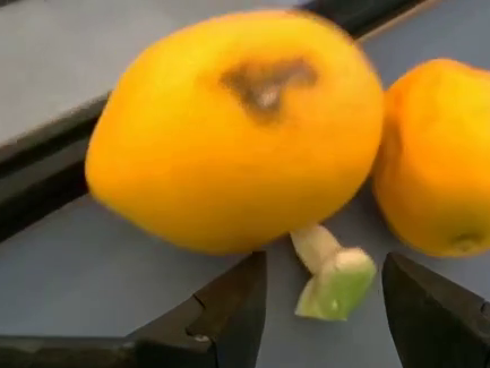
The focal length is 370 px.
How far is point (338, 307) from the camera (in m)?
0.12
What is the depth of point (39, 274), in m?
0.12
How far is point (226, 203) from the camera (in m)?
0.09
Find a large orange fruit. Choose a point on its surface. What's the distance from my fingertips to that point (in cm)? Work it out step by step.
Where the fingertips would meet: at (316, 271), depth ≈ 11.0 cm
Large orange fruit: at (235, 137), depth ≈ 8.1 cm
Ahead = object depth − fingertip depth = 8.1 − 11.0 = -2.9 cm
Right of the fingertips ≈ -2.0 cm
Down from the fingertips ≈ -3.4 cm
Total distance = √(ahead² + right² + down²) = √((-2.9)² + (-2.0)² + (-3.4)²) = 4.9 cm
